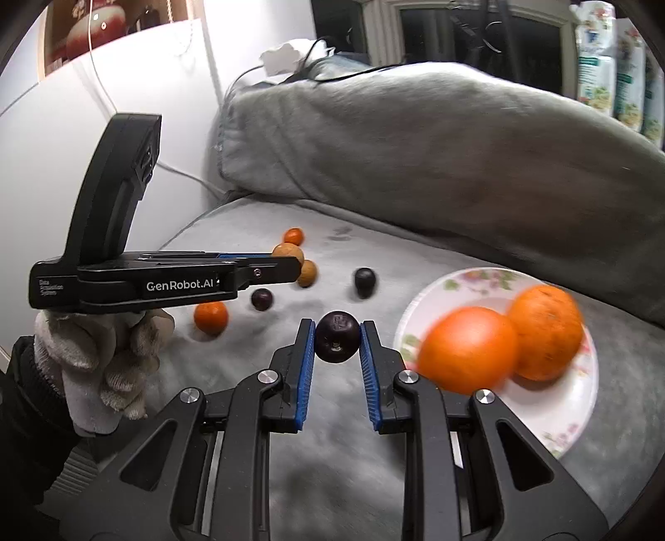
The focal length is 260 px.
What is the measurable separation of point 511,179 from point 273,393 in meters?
0.247

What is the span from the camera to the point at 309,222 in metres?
0.364

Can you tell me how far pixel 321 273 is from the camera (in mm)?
282

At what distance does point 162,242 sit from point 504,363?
1.647 feet

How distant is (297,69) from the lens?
287 millimetres

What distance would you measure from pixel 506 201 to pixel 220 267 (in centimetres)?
24.7

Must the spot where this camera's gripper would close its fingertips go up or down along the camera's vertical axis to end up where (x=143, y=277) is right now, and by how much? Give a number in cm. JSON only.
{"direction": "up", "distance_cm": 3.0}

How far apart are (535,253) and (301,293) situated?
0.261m

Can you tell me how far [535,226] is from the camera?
197 millimetres

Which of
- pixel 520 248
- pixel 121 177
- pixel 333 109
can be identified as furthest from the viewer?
pixel 333 109

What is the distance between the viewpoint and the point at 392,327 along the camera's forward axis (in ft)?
0.712

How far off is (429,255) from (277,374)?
0.244 metres

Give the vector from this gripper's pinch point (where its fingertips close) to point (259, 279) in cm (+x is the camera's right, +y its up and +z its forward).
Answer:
(-4.8, 2.6, 2.8)

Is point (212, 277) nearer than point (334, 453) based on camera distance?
Yes

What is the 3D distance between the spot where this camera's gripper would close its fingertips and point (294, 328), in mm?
112

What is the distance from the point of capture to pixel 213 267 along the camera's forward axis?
10.9 centimetres

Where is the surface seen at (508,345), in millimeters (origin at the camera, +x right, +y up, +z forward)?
(102, -49, 119)

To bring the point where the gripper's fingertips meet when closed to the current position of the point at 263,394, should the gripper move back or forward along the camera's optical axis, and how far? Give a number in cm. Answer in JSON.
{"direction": "back", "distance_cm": 6.2}

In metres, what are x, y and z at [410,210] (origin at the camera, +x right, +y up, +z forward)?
(0.089, 0.061, 0.285)

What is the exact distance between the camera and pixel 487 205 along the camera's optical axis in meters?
0.219

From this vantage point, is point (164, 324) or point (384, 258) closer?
point (164, 324)

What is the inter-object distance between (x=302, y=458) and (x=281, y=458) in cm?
1.6

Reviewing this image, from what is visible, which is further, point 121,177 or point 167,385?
point 167,385

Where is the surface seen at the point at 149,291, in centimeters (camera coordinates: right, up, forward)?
(-7.9, -1.2, 8.9)

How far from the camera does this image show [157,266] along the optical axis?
3.62 inches

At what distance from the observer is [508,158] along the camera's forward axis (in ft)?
0.583

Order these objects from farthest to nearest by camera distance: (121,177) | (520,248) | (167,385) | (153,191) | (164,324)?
(153,191) > (520,248) > (167,385) > (164,324) > (121,177)
